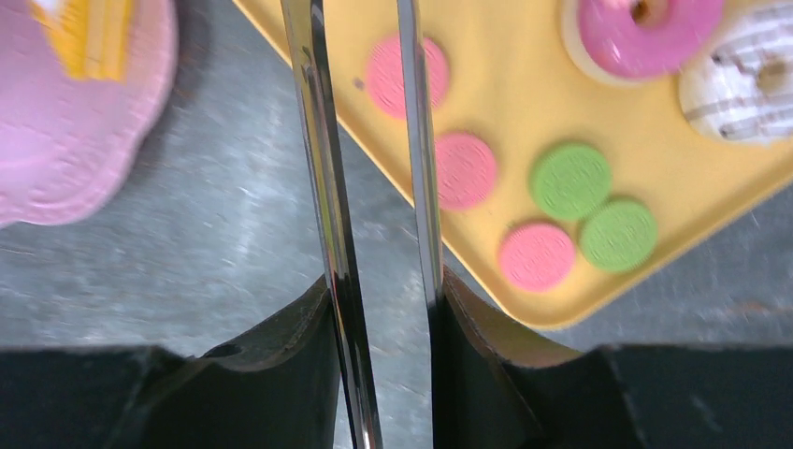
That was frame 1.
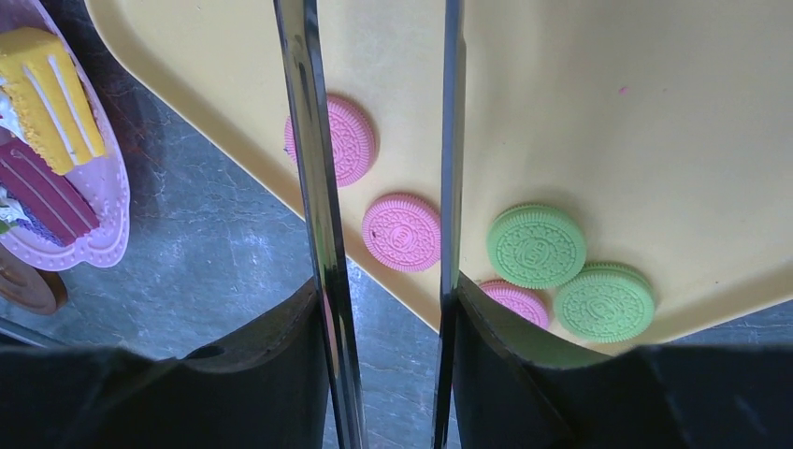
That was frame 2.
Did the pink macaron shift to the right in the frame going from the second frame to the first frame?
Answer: Yes
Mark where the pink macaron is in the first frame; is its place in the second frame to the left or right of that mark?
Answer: Left
